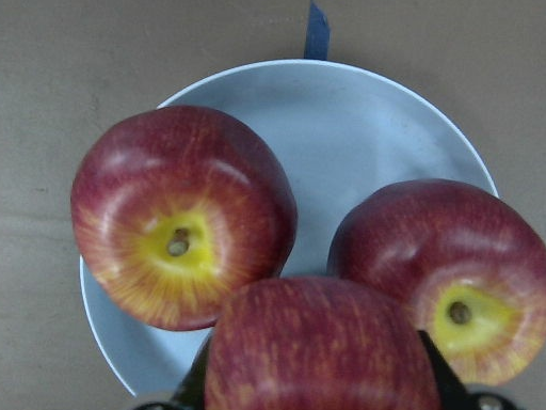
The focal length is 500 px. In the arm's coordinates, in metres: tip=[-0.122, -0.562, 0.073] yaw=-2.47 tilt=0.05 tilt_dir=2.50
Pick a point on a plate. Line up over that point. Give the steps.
Plate: pixel (362, 136)
Where the gripper would land: (303, 280)
Offset right in the picture: about 0.026 m
Offset up in the picture: about 0.067 m
Picture right, in the arm's axes = (cos(yaw), sin(yaw)) = (cos(-2.47), sin(-2.47)) = (-0.783, -0.622)
Picture up, in the arm's axes = (-sin(yaw), cos(yaw)) = (0.622, -0.783)
Move = offset right * picture right + offset up * picture up = 0.026 * (-0.783, -0.622) + 0.067 * (0.622, -0.783) = (0.021, -0.069) m
New position = tip + move = (-0.122, -0.562) + (0.021, -0.069) = (-0.101, -0.631) m
Distance to move = sqrt(0.021^2 + (-0.069)^2) = 0.072 m
Lined up already (within 0.02 m)? 0.072 >= 0.02, so no
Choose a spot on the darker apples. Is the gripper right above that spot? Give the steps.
Darker apples: pixel (182, 215)
Where the gripper would land: (303, 280)
Offset right in the picture: about -0.040 m
Offset up in the picture: about 0.048 m
Picture right, in the arm's axes = (cos(yaw), sin(yaw)) = (cos(-2.47), sin(-2.47)) = (-0.783, -0.622)
Picture up, in the arm's axes = (-sin(yaw), cos(yaw)) = (0.622, -0.783)
Move = offset right * picture right + offset up * picture up = -0.040 * (-0.783, -0.622) + 0.048 * (0.622, -0.783) = (0.061, -0.013) m
New position = tip + move = (-0.122, -0.562) + (0.061, -0.013) = (-0.061, -0.575) m
Distance to move = sqrt(0.061^2 + (-0.013)^2) = 0.062 m
Lined up (within 0.02 m)? 0.062 >= 0.02, so no
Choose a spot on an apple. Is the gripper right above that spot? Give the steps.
Apple: pixel (319, 360)
Where the gripper would land: (303, 280)
Offset right in the picture: about -0.002 m
Offset up in the picture: about 0.025 m, ignoring height (the point only appears below the landing spot because of the viewpoint)
Picture right, in the arm's axes = (cos(yaw), sin(yaw)) = (cos(-2.47), sin(-2.47)) = (-0.783, -0.622)
Picture up, in the arm's axes = (-sin(yaw), cos(yaw)) = (0.622, -0.783)
Move = offset right * picture right + offset up * picture up = -0.002 * (-0.783, -0.622) + 0.025 * (0.622, -0.783) = (0.017, -0.018) m
New position = tip + move = (-0.122, -0.562) + (0.017, -0.018) = (-0.105, -0.580) m
Distance to move = sqrt(0.017^2 + (-0.018)^2) = 0.025 m
Lined up (within 0.02 m)? 0.025 >= 0.02, so no
